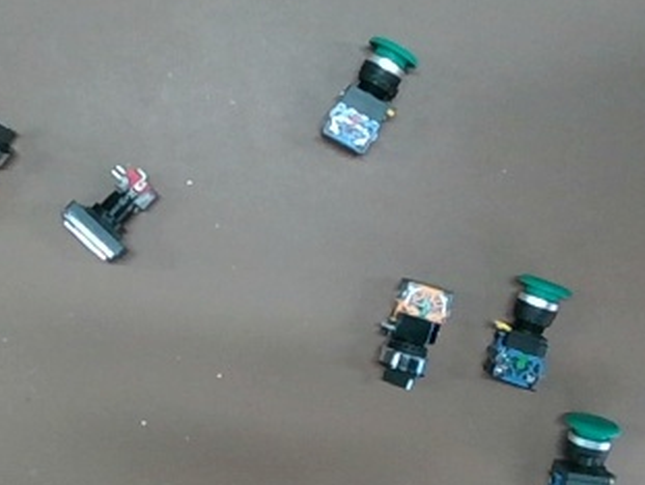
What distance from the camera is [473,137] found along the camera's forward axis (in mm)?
607

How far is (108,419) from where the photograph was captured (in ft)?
1.95

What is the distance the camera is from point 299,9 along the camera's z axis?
0.59 meters

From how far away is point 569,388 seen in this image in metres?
0.62

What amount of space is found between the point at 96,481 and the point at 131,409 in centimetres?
6.4

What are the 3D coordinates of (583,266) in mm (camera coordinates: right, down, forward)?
(192, 18, 619)

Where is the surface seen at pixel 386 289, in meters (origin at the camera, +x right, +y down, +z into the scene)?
(0.046, 0.035, 0.607)

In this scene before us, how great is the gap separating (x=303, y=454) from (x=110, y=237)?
0.719ft

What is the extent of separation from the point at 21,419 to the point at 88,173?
0.639 ft

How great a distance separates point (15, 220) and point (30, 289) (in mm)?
52

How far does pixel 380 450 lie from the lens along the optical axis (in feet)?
2.01

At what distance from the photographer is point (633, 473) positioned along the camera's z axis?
631 millimetres

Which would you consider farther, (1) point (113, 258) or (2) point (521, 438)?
(2) point (521, 438)

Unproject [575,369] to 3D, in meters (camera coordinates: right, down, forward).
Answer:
(0.188, 0.096, 0.623)

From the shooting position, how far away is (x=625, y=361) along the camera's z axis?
24.64 inches

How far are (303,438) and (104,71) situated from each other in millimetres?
312

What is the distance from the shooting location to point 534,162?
2.008ft

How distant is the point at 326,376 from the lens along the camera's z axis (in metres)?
0.61

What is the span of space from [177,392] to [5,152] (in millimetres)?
218
